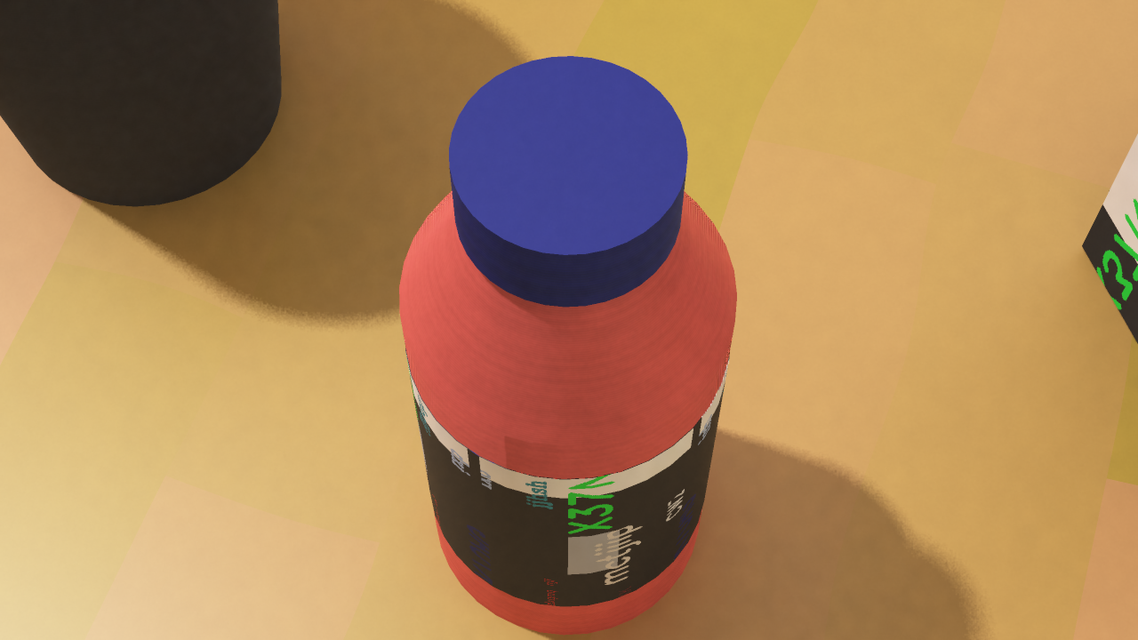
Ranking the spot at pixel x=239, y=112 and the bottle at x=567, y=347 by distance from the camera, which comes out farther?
The spot at pixel x=239, y=112 sits farther back.

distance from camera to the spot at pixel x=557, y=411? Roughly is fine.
Estimated at 237 millimeters.

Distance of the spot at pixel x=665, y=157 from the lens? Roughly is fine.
It's roughly 220 millimeters from the lens.

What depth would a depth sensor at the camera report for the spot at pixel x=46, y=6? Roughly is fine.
The spot at pixel x=46, y=6 sits about 285 millimeters away.

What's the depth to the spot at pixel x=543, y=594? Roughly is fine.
Maybe 293 millimeters.

